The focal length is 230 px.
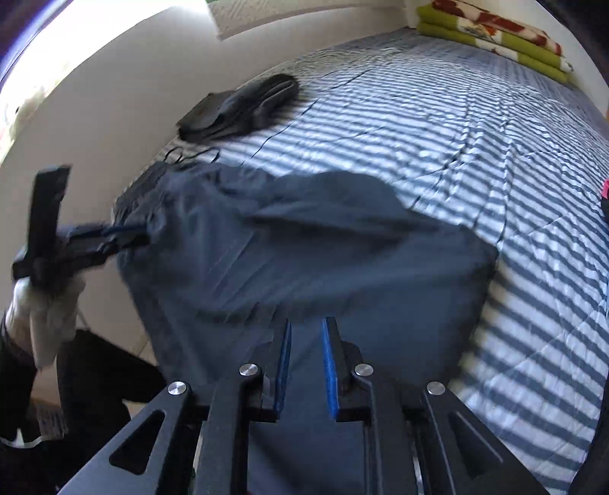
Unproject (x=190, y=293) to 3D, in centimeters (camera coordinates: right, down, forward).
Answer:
(-10.8, 2.6, 20.5)

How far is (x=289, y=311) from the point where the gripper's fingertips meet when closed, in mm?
47

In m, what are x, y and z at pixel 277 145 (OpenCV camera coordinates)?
(-0.042, -0.177, 0.322)

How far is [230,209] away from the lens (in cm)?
23.1

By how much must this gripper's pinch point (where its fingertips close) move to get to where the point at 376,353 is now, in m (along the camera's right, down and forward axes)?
(0.043, 0.019, 0.011)

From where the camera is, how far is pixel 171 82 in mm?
465

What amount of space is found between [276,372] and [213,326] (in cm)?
13.0

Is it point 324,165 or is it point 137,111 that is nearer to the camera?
point 324,165

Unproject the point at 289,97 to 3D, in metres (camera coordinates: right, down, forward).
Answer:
(-0.035, -0.349, 0.412)

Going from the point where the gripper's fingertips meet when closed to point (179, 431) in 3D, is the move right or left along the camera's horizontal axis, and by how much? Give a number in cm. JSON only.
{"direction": "left", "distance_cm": 3.6}

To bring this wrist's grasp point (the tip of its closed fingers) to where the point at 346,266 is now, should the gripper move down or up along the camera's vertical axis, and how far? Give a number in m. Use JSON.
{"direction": "up", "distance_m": 0.035}

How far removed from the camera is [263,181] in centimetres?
25.7

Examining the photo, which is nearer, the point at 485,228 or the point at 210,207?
the point at 485,228

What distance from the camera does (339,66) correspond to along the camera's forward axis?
1.625 ft

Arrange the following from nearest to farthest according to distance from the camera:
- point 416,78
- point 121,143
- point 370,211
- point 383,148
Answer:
point 370,211
point 383,148
point 416,78
point 121,143

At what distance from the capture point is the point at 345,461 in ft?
0.368

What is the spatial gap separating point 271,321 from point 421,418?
0.134 metres

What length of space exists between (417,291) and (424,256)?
29 millimetres

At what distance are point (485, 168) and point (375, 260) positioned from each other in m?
0.192

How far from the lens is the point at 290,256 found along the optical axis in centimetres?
19.6

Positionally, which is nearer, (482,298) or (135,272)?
(482,298)

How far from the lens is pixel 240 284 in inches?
7.72

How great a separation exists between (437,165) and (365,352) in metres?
0.214

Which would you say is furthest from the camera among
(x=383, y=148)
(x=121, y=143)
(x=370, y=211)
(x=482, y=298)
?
(x=121, y=143)

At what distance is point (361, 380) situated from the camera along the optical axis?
0.227 feet

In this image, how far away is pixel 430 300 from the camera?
14.3 cm

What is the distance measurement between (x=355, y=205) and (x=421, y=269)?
0.081 meters
